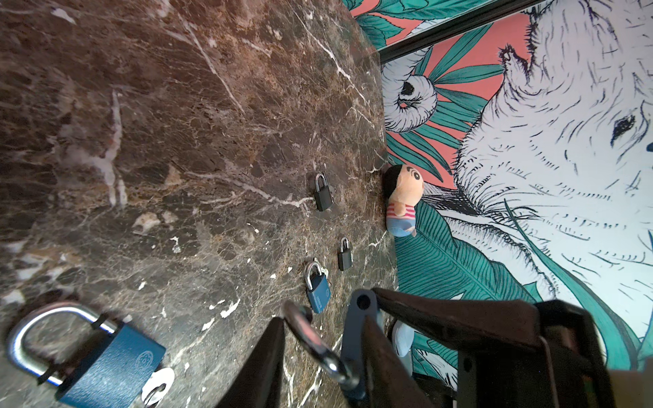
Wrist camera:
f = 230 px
Q1. The silvery-white key located at (x=159, y=383) within 0.085 m of the fingers' ends?
A1. No

